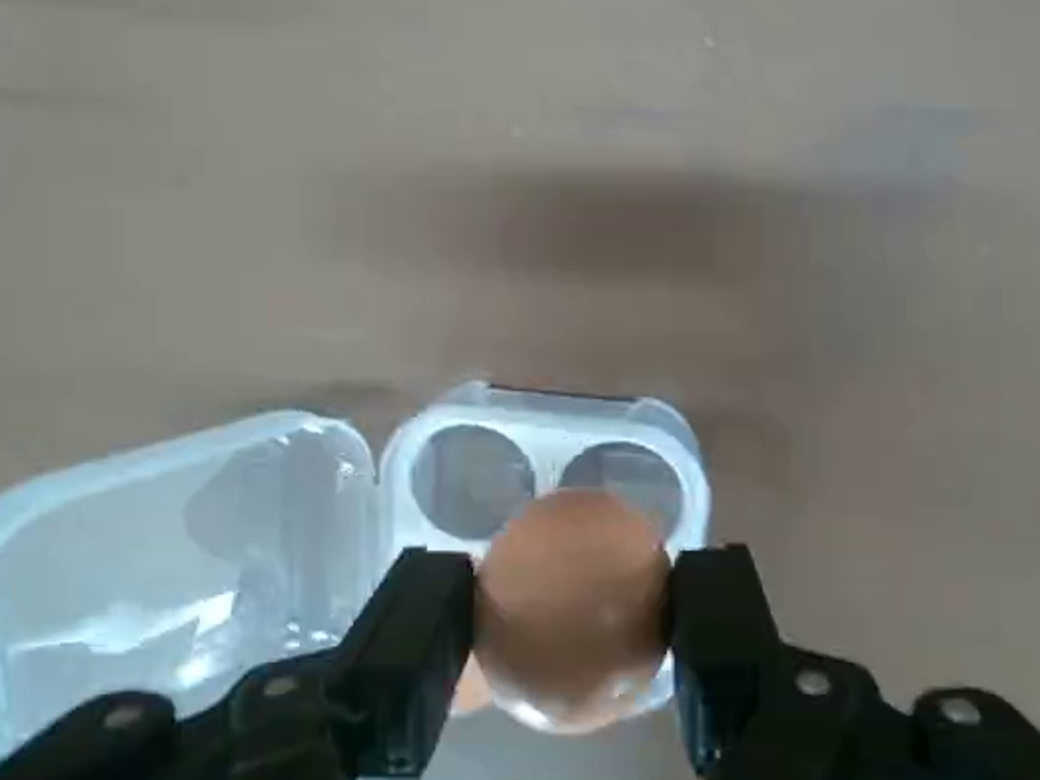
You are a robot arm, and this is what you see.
Prompt: What's the grasp width for the egg near [571, 577]? Report lengths in mm.
Response: 30

